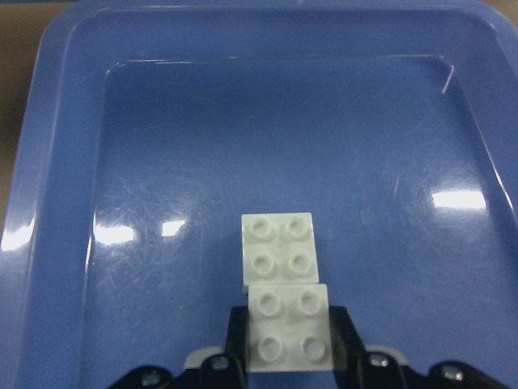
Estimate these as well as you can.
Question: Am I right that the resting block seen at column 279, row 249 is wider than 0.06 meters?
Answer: no

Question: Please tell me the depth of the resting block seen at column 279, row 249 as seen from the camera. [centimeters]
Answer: Somewhere near 16.3 centimeters.

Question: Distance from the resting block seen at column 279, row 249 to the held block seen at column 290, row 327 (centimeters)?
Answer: Roughly 3.3 centimeters.

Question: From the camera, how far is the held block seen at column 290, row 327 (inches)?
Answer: Somewhere near 5.8 inches.

